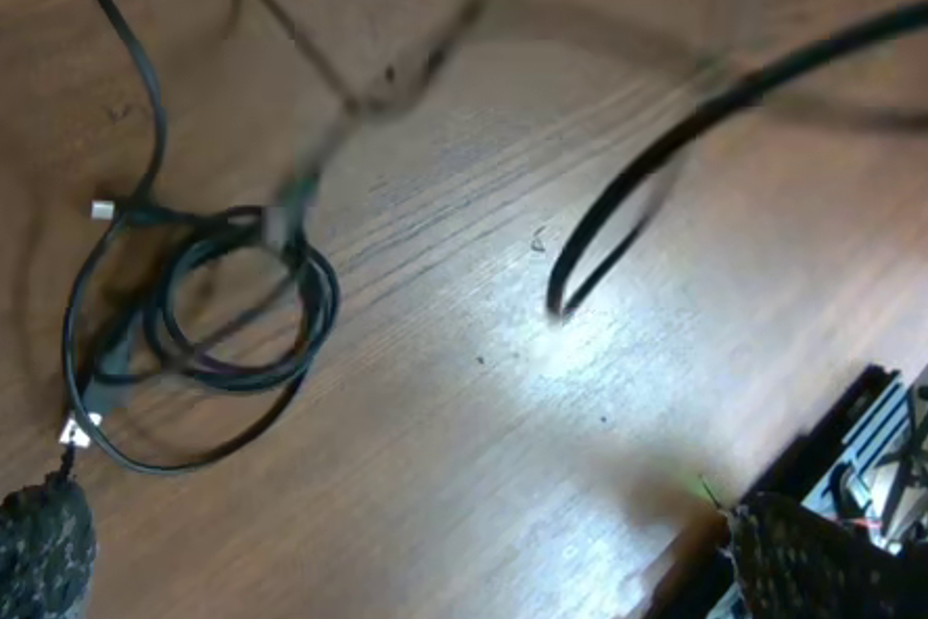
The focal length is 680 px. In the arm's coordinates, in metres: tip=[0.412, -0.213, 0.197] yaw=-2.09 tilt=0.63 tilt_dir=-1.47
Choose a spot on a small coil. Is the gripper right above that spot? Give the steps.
Small coil: pixel (203, 325)
Where the gripper would land: (161, 318)
Offset right in the picture ≈ 0.017 m
Offset up in the picture ≈ -0.004 m
Picture right, in the arm's axes = (cos(yaw), sin(yaw)) = (cos(-2.09), sin(-2.09)) = (-0.496, -0.868)
Picture up, in the arm's axes = (-sin(yaw), cos(yaw)) = (0.868, -0.496)
Move = offset right · picture right + offset up · picture up = 0.017 · (-0.496, -0.868) + (-0.004) · (0.868, -0.496) = (-0.012, -0.013) m
New position = tip + move = (0.412, -0.213) + (-0.012, -0.013) = (0.400, -0.226) m
Length of the move = √((-0.012)² + (-0.013)²) = 0.018 m
Lined up (within 0.02 m)? 0.018 < 0.02, so yes
